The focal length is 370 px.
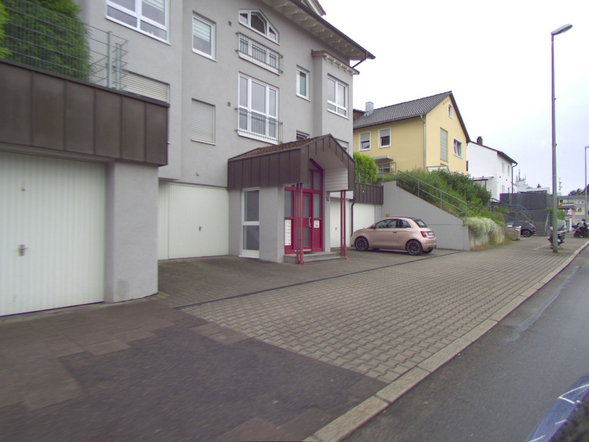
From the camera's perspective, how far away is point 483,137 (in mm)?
49663

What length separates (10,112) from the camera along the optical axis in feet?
15.7

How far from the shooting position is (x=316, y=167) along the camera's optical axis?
44.3ft

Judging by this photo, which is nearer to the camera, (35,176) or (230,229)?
(35,176)

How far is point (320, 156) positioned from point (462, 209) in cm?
1062

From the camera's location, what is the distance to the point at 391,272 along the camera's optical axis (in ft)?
32.6

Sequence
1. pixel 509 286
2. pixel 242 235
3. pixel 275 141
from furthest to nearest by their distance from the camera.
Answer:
pixel 275 141 → pixel 242 235 → pixel 509 286

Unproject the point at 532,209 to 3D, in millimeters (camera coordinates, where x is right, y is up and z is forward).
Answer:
(26776, 1265, 42522)

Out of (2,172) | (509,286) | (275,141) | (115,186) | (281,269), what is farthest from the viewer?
(275,141)

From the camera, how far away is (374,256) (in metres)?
13.8

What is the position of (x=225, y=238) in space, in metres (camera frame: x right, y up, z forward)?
(-2.43, -0.59, 12.81)

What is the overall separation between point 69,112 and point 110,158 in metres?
0.90

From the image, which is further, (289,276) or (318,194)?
(318,194)

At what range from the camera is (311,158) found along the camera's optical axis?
12889 mm

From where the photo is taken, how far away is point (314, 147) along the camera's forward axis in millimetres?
11228

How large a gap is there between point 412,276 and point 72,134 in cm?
796

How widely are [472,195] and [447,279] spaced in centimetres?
1496

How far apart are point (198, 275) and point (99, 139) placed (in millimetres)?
3870

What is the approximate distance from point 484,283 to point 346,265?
3847 millimetres

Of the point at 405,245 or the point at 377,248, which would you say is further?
the point at 377,248

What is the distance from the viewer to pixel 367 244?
16239mm

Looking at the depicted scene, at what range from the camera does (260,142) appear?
1401 cm

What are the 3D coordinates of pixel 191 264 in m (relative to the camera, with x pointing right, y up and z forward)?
(-2.89, -1.18, 10.16)
